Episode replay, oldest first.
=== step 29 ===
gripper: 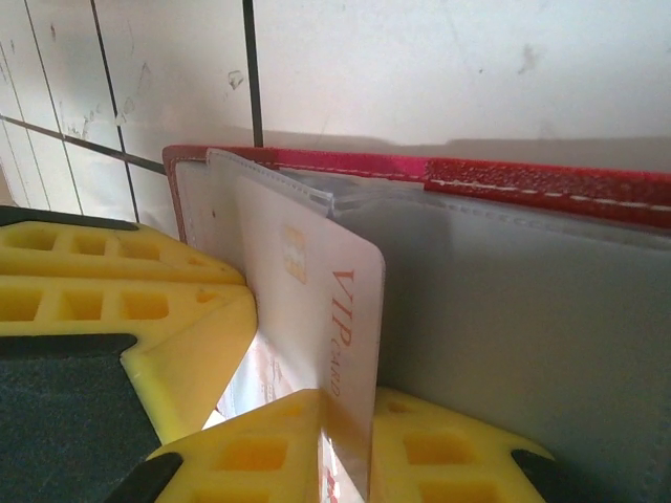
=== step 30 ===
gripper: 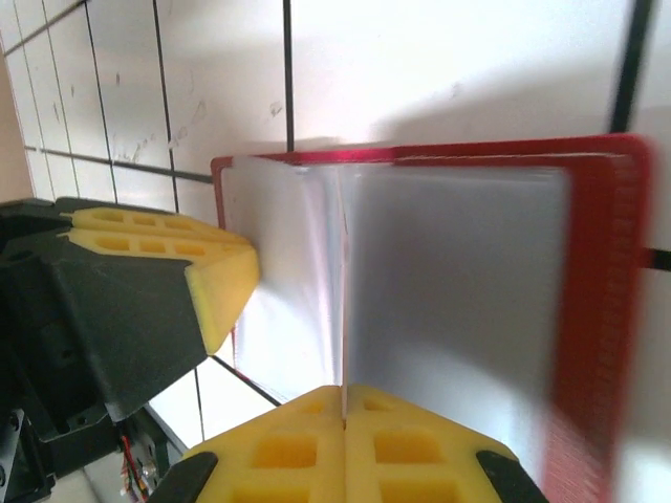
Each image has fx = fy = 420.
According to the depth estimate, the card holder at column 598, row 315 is 8.5 cm from the camera.
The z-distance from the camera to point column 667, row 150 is 7.4 cm.
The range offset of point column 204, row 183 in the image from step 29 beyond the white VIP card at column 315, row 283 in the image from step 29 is 3.8 cm.
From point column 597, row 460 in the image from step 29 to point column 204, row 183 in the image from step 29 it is 10.8 cm.
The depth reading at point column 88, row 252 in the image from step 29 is 10.7 cm.
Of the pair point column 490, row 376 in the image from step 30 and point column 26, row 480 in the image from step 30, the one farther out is point column 26, row 480 in the image from step 30.
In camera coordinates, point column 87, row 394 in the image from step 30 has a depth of 12.8 cm.
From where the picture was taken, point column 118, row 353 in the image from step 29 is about 7.5 cm away.
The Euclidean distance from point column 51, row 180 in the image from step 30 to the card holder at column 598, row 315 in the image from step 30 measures 50.3 cm.
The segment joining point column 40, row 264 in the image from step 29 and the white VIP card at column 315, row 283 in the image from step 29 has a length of 6.4 cm.
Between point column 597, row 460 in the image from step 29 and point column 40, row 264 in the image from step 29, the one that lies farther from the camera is point column 40, row 264 in the image from step 29.
